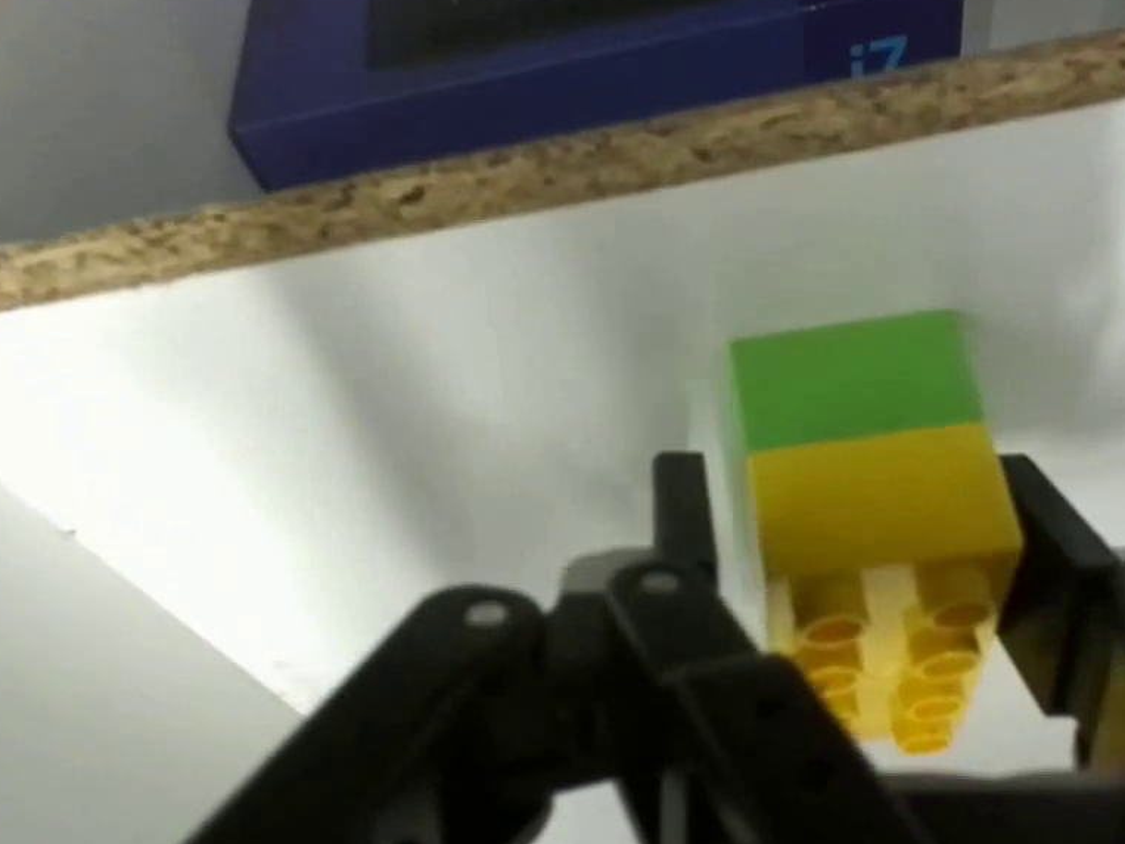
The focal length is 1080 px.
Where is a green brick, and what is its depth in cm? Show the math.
Pixel: (855, 379)
Edges: (735, 396), (967, 364)
Size in pixels = sqrt((967 - 735)^2 + (396 - 364)^2) = 234 px
Real size: about 3.3 cm
Depth = focal length * real size / size in pixels = 1080 * 3.3 / 234 = 15.2 cm
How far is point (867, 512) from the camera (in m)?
0.145
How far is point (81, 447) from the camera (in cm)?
15.7
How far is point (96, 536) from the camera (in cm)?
17.5
